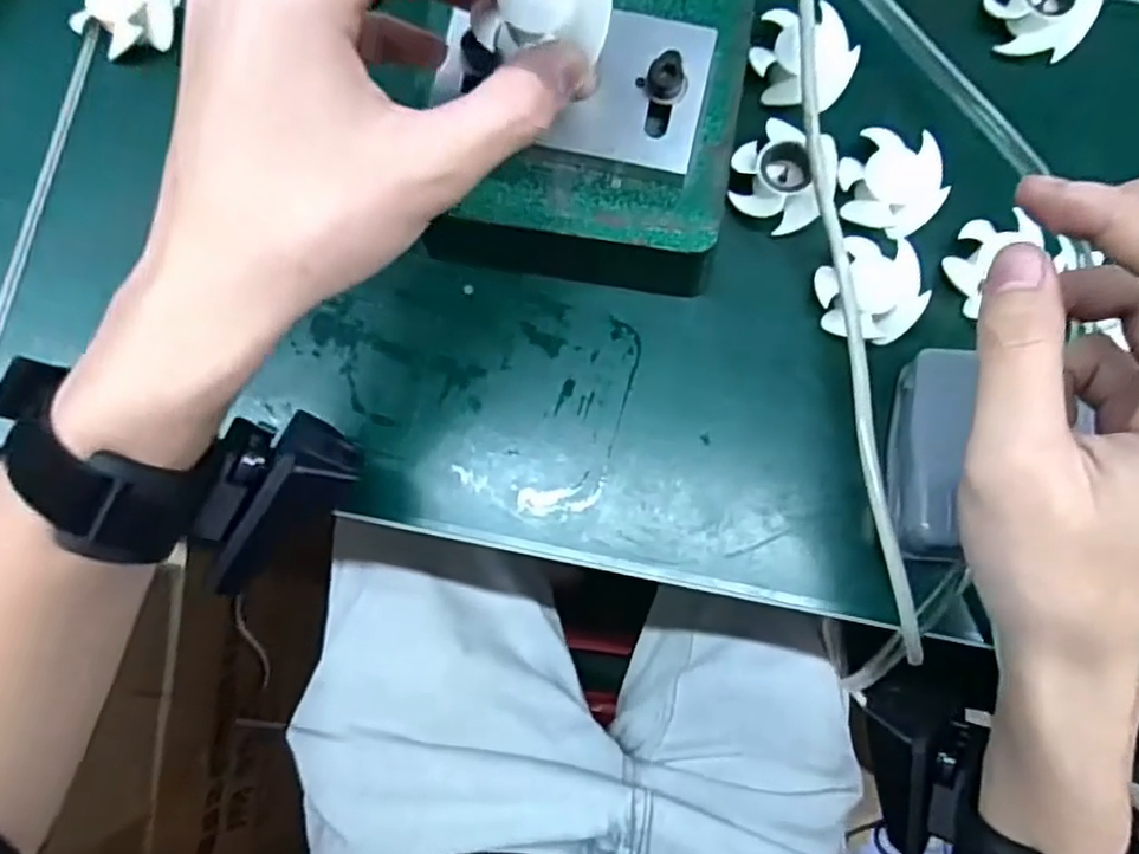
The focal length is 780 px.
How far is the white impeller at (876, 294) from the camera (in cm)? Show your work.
Edge pixels: (813, 292), (932, 292)
Actual size ≈ 5.0 cm
Size in pixels = 932 - 813 = 119 px
Distance from the camera = focal length × actual size / size in pixels = 780 × 5.0 / 119 = 32.8 cm
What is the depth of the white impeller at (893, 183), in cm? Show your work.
Edge pixels: (891, 130), (891, 240)
Actual size ≈ 4.7 cm
Size in pixels = 240 - 130 = 110 px
Distance from the camera = focal length × actual size / size in pixels = 780 × 4.7 / 110 = 33.3 cm
